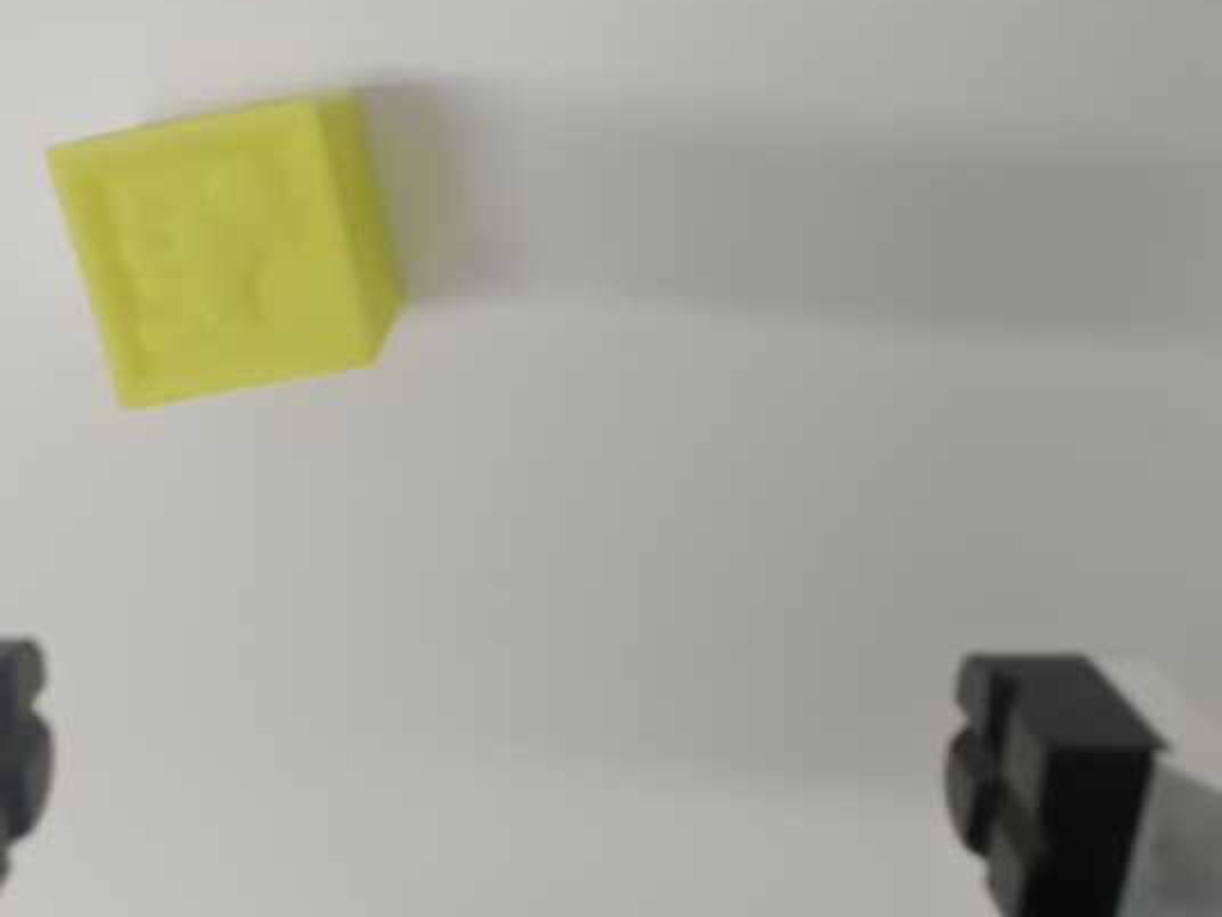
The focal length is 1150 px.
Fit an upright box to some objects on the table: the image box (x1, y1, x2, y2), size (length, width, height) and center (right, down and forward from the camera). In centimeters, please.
1. yellow cube: [48, 91, 399, 406], [5.7, 5.4, 5.2], [-7.9, -4.9, 24.6] cm

